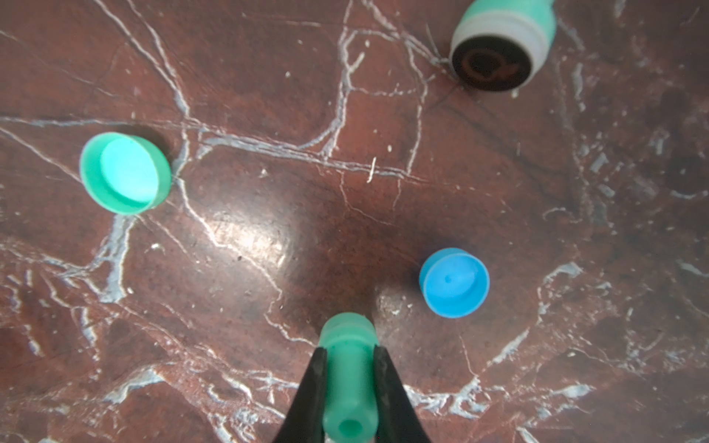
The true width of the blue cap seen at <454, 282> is 2.8 centimetres.
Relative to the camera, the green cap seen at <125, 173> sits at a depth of 9.2 centimetres.
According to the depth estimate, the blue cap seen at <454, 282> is 10.7 centimetres from the camera.
